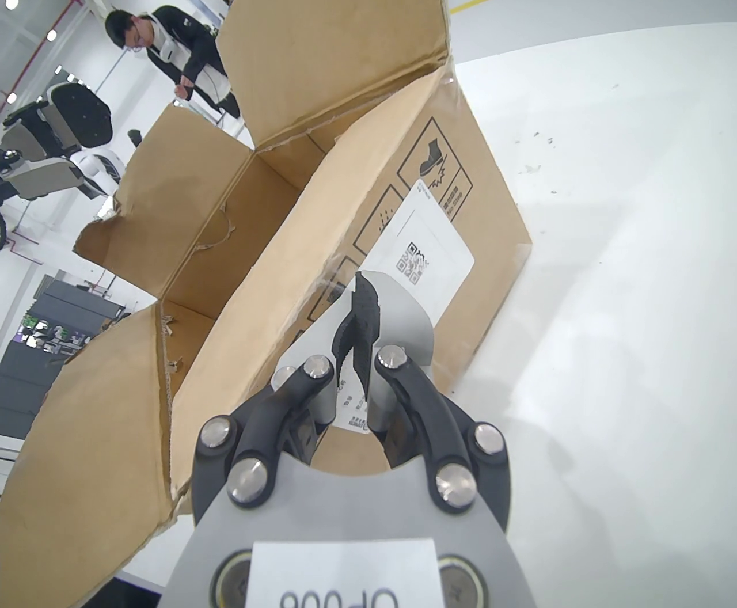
<question>Which one is farther, camera-wise: the surface at x=309, y=245 or the surface at x=565, y=407?</question>
<answer>surface at x=565, y=407</answer>
<question>How far back from the lens is the surface at x=427, y=296 in centimetres?</question>
<answer>16.0</answer>
<question>Any idea how far the surface at x=427, y=296 is from the surface at x=565, y=407 in centimetres?</question>
<answer>10.8</answer>
<question>is the surface at x=524, y=187 behind the surface at x=352, y=48 depth-wise</question>
<answer>yep</answer>
<question>Estimate how far from the lens the surface at x=237, y=372 is. Answer in centimetres.</question>
<answer>12.9</answer>
<question>Let me know the depth of the surface at x=353, y=49. Answer in centimetres.</question>
<answer>15.2</answer>
<question>What distance is there between the surface at x=352, y=48 and the surface at x=309, y=245 in centimetres?</question>
<answer>12.1</answer>
